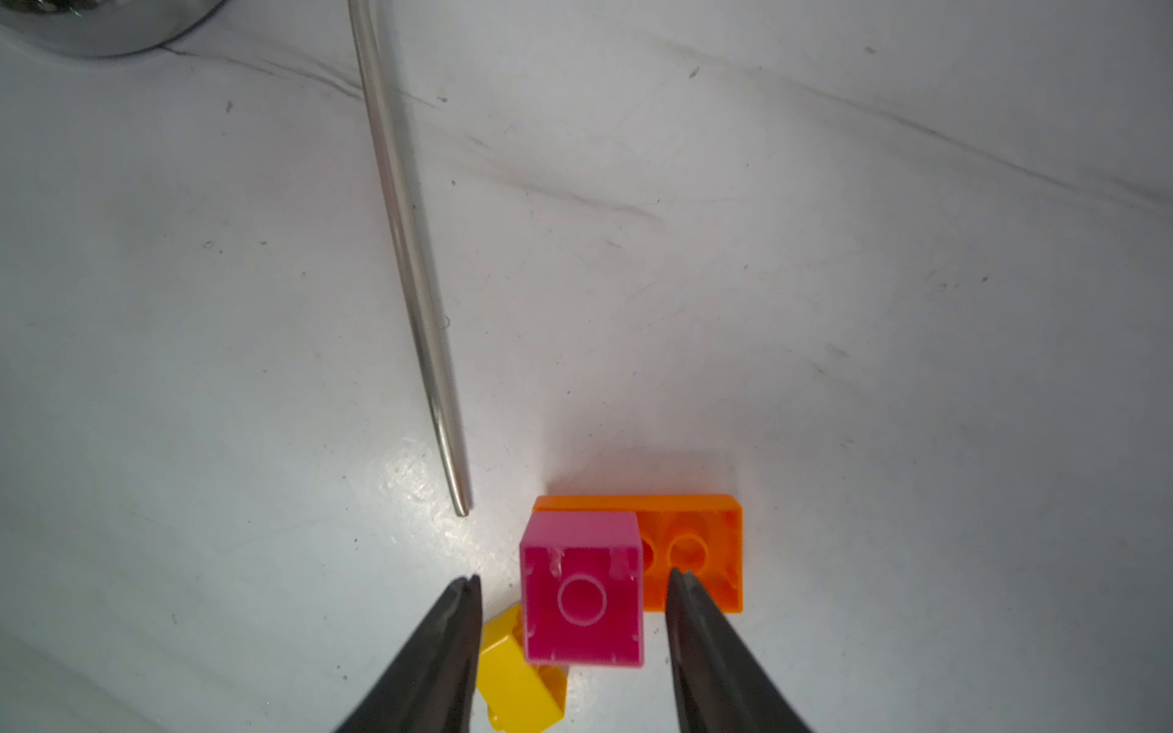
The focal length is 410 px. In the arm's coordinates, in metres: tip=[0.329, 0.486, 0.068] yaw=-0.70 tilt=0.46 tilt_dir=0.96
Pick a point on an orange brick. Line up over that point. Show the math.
Orange brick: pixel (690, 528)
Spot straight below the gripper: (575, 570)
Gap right in the picture ≈ 0.034 m
Gap up in the picture ≈ 0.004 m
Picture right, in the arm's axes = (cos(yaw), sin(yaw)) = (cos(-0.70), sin(-0.70)) = (0.765, -0.644)
Picture up, in the arm's axes = (-sin(yaw), cos(yaw)) = (0.644, 0.765)
Move = gap right × picture right + gap up × picture up = 0.034 × (0.765, -0.644) + 0.004 × (0.644, 0.765) = (0.029, -0.019) m
Target = tip + move = (0.329, 0.486) + (0.029, -0.019) = (0.358, 0.467) m
Length of the move = √(0.029² + (-0.019)²) = 0.035 m
Lined up before the move (within 0.02 m)? 0.035 ≥ 0.02, so no
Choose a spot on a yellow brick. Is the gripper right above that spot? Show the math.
Yellow brick: pixel (523, 691)
Spot straight below the gripper: (575, 570)
Gap right in the picture ≈ -0.018 m
Gap up in the picture ≈ -0.047 m
Picture right, in the arm's axes = (cos(yaw), sin(yaw)) = (cos(-0.70), sin(-0.70)) = (0.765, -0.644)
Picture up, in the arm's axes = (-sin(yaw), cos(yaw)) = (0.644, 0.765)
Move = gap right × picture right + gap up × picture up = -0.018 × (0.765, -0.644) + (-0.047) × (0.644, 0.765) = (-0.044, -0.024) m
Target = tip + move = (0.329, 0.486) + (-0.044, -0.024) = (0.285, 0.462) m
Length of the move = √((-0.044)² + (-0.024)²) = 0.050 m
Lined up (within 0.02 m)? 0.050 ≥ 0.02, so no
